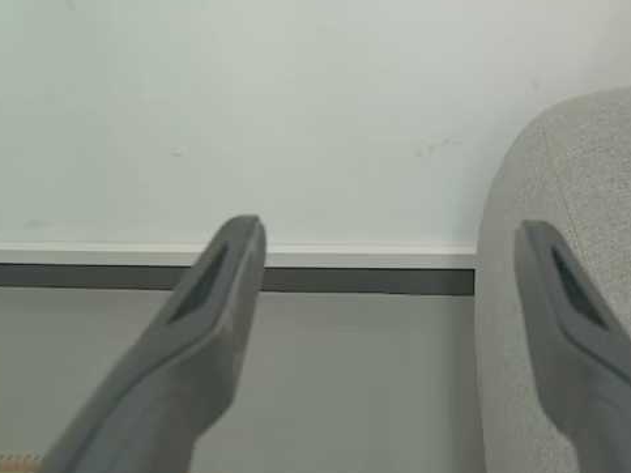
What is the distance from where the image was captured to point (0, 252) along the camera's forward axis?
864 millimetres

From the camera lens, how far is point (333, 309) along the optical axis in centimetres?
80.6

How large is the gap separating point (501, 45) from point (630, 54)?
0.129 m

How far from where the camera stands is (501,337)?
0.403 m

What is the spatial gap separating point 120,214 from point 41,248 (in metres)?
0.125

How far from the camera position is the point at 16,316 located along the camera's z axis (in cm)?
85.3

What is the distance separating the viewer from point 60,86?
28.16 inches

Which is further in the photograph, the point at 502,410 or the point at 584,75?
the point at 584,75

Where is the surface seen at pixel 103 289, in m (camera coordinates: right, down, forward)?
(-0.278, 0.068, 0.881)

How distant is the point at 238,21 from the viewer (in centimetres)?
63.7

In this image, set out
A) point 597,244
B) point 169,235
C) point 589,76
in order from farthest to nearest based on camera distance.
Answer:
1. point 169,235
2. point 589,76
3. point 597,244

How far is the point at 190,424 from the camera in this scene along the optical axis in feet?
0.276

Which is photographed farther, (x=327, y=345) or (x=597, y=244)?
(x=327, y=345)

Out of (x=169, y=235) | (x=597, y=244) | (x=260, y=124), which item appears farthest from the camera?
(x=169, y=235)

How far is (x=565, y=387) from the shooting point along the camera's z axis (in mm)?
82

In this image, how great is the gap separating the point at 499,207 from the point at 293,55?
290mm

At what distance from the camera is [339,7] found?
61.1 cm

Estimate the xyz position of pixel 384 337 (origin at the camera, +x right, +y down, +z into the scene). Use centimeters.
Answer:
(8.0, 11.9, 75.6)

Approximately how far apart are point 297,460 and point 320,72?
389 millimetres

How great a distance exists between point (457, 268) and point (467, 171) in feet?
0.425

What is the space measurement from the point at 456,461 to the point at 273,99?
412 mm

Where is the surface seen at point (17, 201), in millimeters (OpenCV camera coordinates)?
(-364, -44, 822)

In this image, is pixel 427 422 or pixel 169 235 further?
pixel 169 235
